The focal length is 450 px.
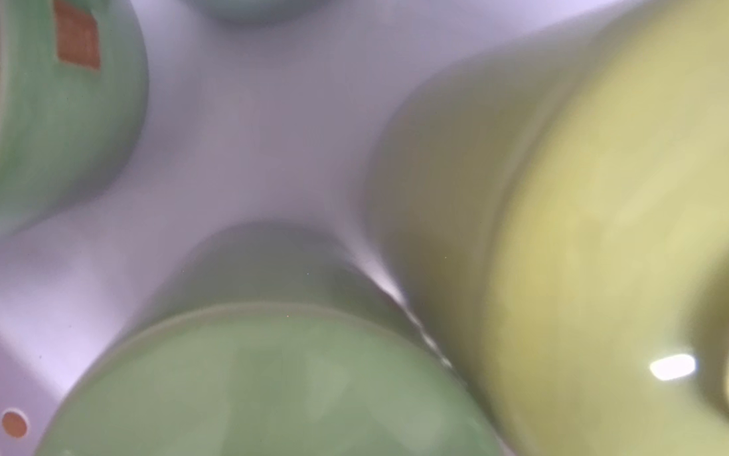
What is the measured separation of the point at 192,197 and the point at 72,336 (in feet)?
0.21

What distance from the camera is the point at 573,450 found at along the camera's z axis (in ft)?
0.22

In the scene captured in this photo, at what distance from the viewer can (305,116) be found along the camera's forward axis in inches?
5.37

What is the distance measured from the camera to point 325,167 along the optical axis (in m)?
0.14

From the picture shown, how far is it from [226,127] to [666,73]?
10.6 cm

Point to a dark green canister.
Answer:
(265,437)

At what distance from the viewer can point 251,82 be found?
13.1cm

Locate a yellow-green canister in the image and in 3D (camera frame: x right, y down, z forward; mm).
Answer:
(678, 264), at (34, 4, 59)

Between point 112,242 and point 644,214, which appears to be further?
point 112,242

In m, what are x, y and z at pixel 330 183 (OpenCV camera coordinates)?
(-0.012, -0.013, 0.142)

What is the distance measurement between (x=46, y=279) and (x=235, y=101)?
0.08 m

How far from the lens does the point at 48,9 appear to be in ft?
0.21

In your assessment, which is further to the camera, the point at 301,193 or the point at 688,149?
the point at 301,193

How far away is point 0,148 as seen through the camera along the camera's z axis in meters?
0.06

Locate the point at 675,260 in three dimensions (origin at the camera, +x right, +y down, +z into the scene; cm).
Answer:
(3.4, 0.4, 5.9)

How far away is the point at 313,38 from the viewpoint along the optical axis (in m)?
0.13

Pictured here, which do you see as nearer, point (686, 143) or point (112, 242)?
point (686, 143)

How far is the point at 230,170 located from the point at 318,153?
1.10 inches

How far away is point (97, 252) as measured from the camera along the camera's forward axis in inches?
5.18
